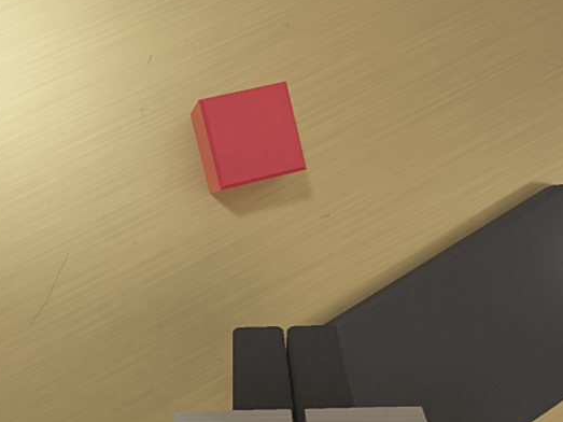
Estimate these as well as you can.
The spot at (553, 415) sits 220 mm from the camera.
Seen from the camera, the phone at (496, 326) lies at a depth of 204 mm.
The Euclidean distance from the spot at (553, 415) to the phone at (496, 326) measures 47 mm.
How much farther the spot at (249, 69) is than the cube at (248, 137) from the camera: 27 mm.
A straight line from the cube at (248, 137) to the spot at (424, 224) would be 79 mm long.
As the crow flies, the spot at (124, 324) to the spot at (503, 160) is 146 mm.
From the spot at (257, 157) to the spot at (552, 320) it is 125 mm.
